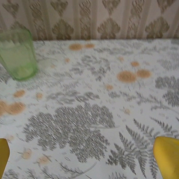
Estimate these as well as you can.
From where the picture was taken, the point at (x=150, y=128) is about 24.5cm away.
The distance from the camera to the point at (x=83, y=112) is 26.7cm.
The vector from the point at (x=6, y=67) to the point at (x=150, y=128) has a length of 30.0cm.
